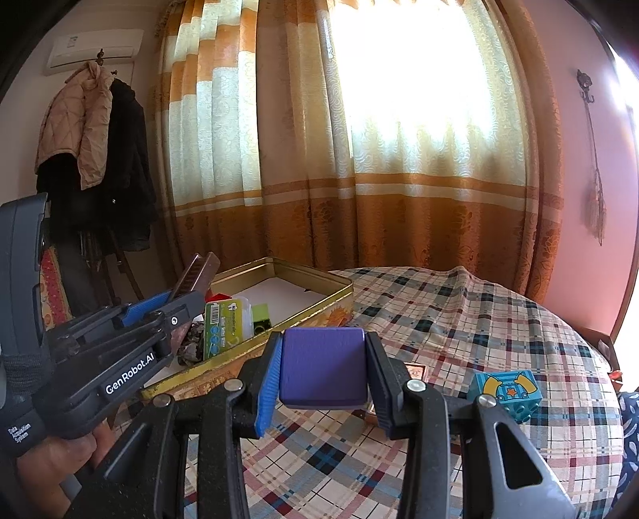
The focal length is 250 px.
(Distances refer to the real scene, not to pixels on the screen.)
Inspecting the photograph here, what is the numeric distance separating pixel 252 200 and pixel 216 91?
61.2 cm

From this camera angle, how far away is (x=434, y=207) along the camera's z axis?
62.6 cm

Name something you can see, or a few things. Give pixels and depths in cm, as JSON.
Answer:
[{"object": "green brick", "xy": [260, 317], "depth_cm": 27.4}, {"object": "teal toy brick", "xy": [507, 389], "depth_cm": 14.4}, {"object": "tray", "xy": [312, 294], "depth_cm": 38.3}, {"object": "green packet", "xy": [224, 329], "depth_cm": 23.0}, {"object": "comb", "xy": [198, 274], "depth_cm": 17.8}, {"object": "checked tablecloth", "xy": [459, 319], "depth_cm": 29.8}]

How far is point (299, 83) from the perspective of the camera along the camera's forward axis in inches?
25.46

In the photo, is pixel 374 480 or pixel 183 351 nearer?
pixel 374 480

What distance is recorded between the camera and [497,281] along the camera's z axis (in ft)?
1.899

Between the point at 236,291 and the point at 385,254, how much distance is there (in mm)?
506

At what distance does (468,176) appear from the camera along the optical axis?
20.31 inches

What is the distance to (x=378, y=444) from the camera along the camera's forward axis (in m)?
0.157

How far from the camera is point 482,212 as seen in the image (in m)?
0.566

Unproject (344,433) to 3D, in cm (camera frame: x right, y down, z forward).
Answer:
(1.8, 13.1, 17.1)

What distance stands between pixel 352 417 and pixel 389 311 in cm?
18.7

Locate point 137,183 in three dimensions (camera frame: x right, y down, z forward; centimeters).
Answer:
(-91.6, -45.4, 89.8)

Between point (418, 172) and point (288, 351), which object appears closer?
point (288, 351)

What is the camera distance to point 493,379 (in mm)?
160

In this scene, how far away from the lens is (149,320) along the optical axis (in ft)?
0.376

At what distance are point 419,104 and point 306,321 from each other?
2.164 ft

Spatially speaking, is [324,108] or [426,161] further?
[324,108]
